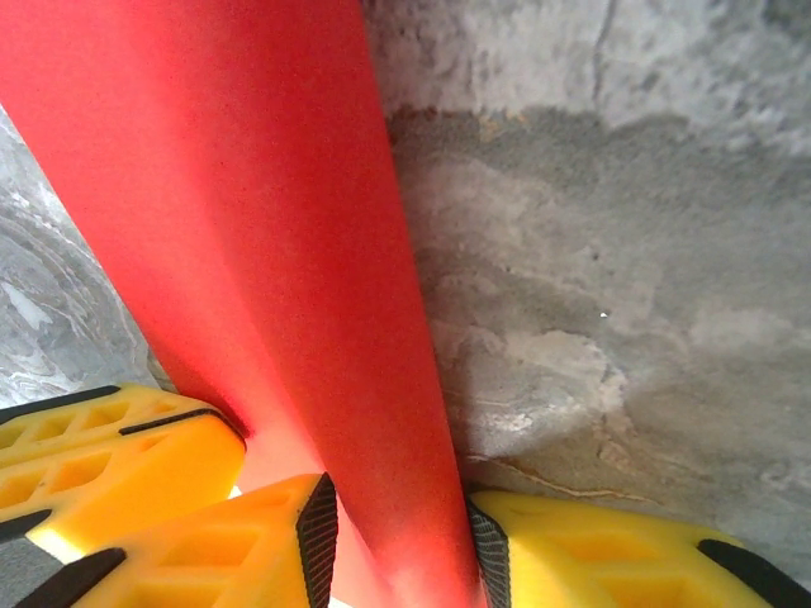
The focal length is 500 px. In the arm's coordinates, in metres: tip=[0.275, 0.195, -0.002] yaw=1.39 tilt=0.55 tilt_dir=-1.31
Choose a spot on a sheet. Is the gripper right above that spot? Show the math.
Sheet: pixel (255, 190)
Where the gripper would land: (412, 491)
Offset right in the image ≈ -0.006 m
Offset up in the image ≈ 0.067 m
Image right, in the arm's axes = (cos(yaw), sin(yaw)) = (cos(1.39), sin(1.39)) = (0.180, 0.984)
Image up, in the arm's axes = (-sin(yaw), cos(yaw)) = (-0.984, 0.180)
Move = offset right × image right + offset up × image up = -0.006 × (0.180, 0.984) + 0.067 × (-0.984, 0.180) = (-0.067, 0.006) m
New position = tip + move = (0.275, 0.195) + (-0.067, 0.006) = (0.208, 0.201) m
Length of the move = √((-0.067)² + 0.006²) = 0.067 m
Lined up (within 0.02 m)? 0.067 ≥ 0.02, so no
